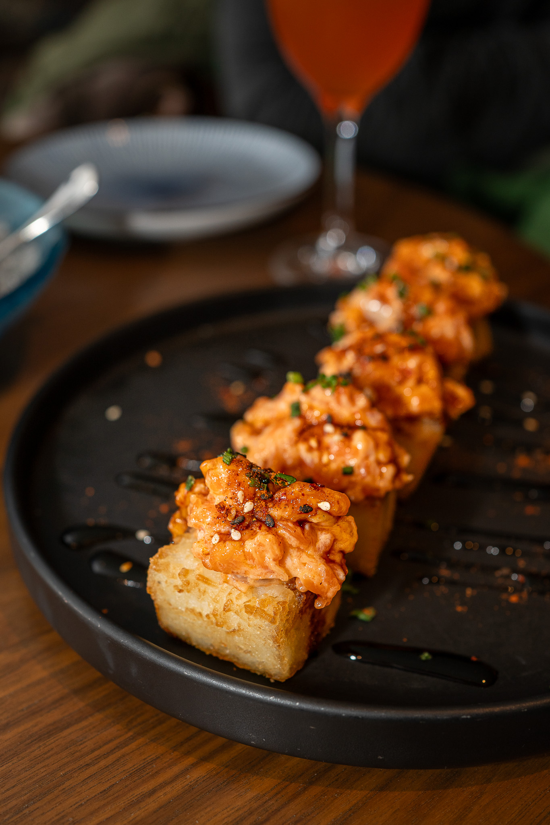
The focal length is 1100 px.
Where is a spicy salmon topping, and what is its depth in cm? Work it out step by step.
Position in the image: (267, 526)
Opposite edges: (178, 492), (343, 558)
Size in pixels = √((343 − 178)² + (558 − 492)²) = 178 px
Physical size ≈ 4.6 cm
Distance = focal length × physical size ÷ size in pixels = 1100 × 4.6 ÷ 178 = 28.4 cm
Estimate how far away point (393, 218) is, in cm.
57.3
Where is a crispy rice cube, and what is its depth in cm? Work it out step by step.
Position in the image: (236, 614)
Opposite edges: (148, 577), (315, 646)
Size in pixels = √((315 − 148)² + (646 − 577)²) = 181 px
Physical size ≈ 4.8 cm
Distance = focal length × physical size ÷ size in pixels = 1100 × 4.8 ÷ 181 = 29.2 cm
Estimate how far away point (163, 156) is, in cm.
60.2
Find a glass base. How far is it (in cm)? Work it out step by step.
Position in the image: (327, 258)
Opposite edges: (270, 266), (388, 250)
Size in pixels = √((388 − 270)² + (266 − 250)²) = 119 px
Physical size ≈ 5.7 cm
Distance = focal length × physical size ÷ size in pixels = 1100 × 5.7 ÷ 119 = 52.7 cm
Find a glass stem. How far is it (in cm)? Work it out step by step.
Position in the image: (340, 173)
Opposite edges: (338, 229), (341, 117)
Size in pixels = √((341 − 338)² + (229 − 117)²) = 112 px
Physical size ≈ 5.5 cm
Distance = focal length × physical size ÷ size in pixels = 1100 × 5.5 ÷ 112 = 54.0 cm
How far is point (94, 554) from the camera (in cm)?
33.4
